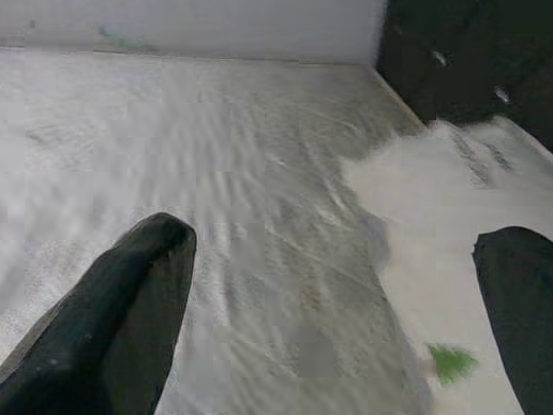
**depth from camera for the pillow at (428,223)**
It's about 542 millimetres away.

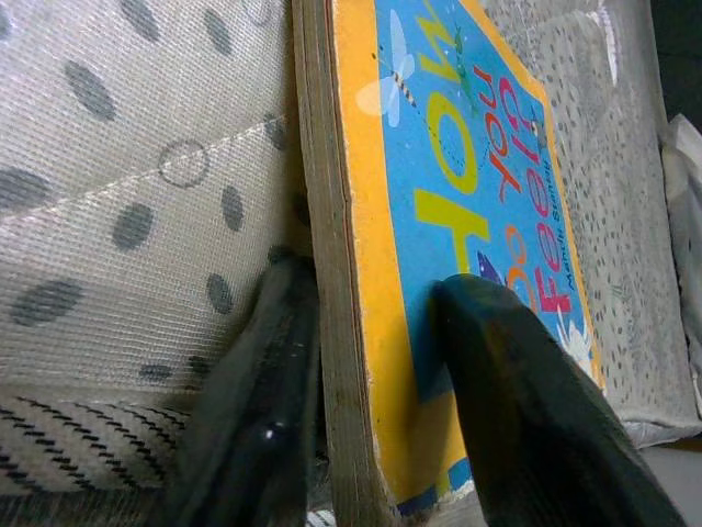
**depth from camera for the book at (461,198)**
It's about 131 millimetres away.

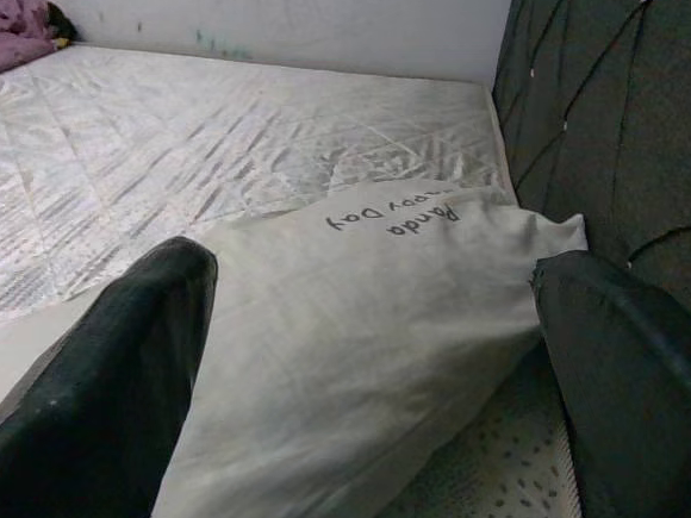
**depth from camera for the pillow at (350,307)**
It's about 378 millimetres away.

